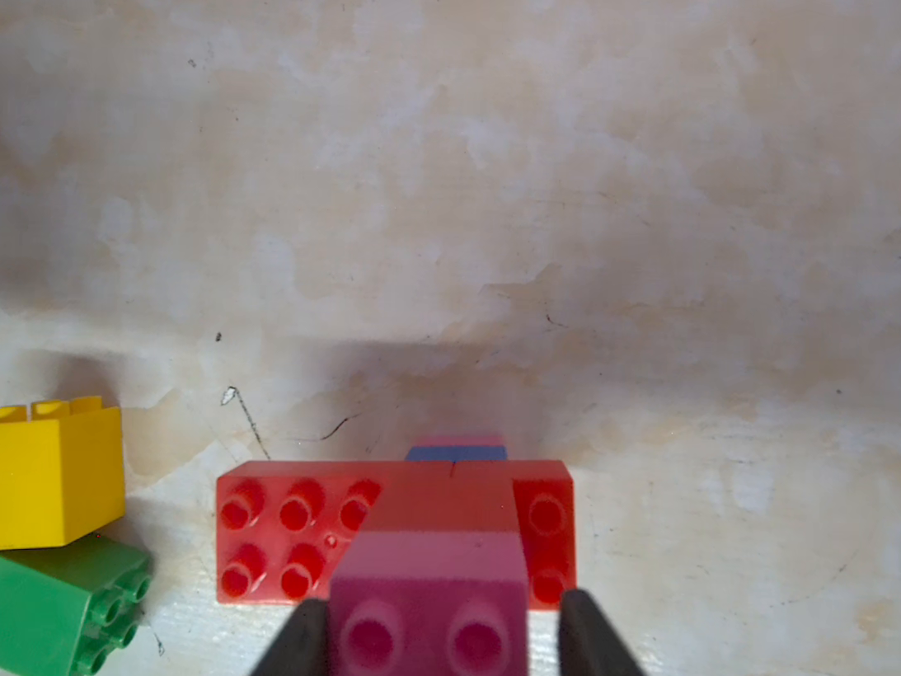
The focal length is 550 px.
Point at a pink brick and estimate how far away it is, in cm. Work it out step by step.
Position in the image: (427, 590)
Edge pixels: (331, 668), (527, 665)
Size in the image = sqrt((527 - 331)^2 + (668 - 665)^2) = 196 px
Real size: about 3.0 cm
Distance = focal length * real size / size in the image = 550 * 3.0 / 196 = 8.4 cm
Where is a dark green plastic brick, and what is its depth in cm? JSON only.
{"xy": [53, 617], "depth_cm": 17.9}
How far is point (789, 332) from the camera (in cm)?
19.5
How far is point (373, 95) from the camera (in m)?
0.210
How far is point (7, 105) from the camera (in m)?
0.221
